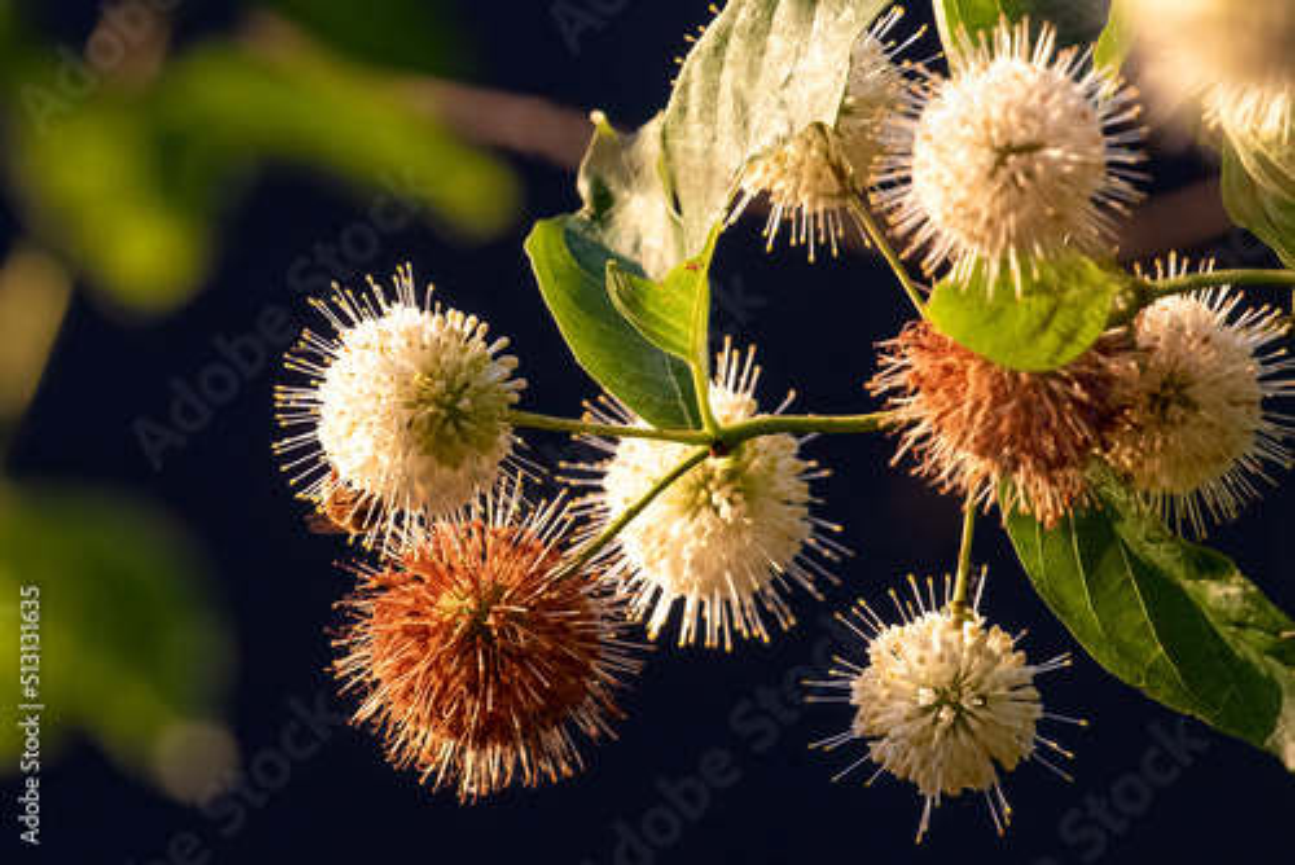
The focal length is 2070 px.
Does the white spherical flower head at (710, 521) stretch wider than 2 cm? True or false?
true
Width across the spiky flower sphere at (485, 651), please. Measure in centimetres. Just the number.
3.5
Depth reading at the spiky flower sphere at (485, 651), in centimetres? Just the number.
23.3
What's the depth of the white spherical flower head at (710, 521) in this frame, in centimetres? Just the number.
23.3
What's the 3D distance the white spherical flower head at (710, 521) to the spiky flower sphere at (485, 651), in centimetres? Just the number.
2.9
